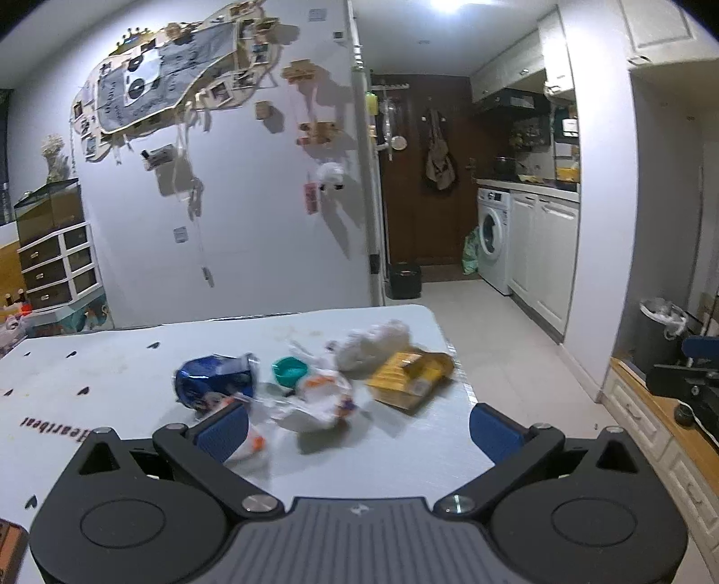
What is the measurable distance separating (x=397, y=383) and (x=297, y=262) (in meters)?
0.849

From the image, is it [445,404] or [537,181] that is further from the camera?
[537,181]

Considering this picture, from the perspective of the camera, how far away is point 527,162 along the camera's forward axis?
8.216 feet

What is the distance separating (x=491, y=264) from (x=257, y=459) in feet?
8.930

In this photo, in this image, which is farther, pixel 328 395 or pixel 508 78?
pixel 508 78

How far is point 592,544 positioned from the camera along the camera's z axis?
0.130 feet

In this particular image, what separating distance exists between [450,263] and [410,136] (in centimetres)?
130.1

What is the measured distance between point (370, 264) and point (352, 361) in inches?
30.15

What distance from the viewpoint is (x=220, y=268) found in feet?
3.683

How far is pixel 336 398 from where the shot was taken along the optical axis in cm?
33.5

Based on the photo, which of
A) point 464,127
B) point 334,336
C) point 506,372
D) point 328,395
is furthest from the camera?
point 464,127

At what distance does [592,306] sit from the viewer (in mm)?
1325

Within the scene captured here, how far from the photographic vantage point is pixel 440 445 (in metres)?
0.306

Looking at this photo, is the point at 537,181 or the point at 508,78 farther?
the point at 537,181

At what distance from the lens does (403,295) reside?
2622mm

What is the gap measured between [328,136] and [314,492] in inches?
38.69

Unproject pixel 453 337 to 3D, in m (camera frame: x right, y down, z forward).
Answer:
(0.579, 0.054, 2.013)

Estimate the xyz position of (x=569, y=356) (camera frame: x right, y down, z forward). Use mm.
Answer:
(1144, 150, 1567)

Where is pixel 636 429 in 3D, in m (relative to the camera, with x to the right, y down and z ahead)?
(1.148, 0.418, 0.991)

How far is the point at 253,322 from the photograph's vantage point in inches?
24.06

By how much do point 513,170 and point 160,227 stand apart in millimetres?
2691

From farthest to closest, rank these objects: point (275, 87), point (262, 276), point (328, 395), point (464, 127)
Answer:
point (464, 127) > point (262, 276) > point (275, 87) > point (328, 395)

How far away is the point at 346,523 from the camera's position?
0.055 m
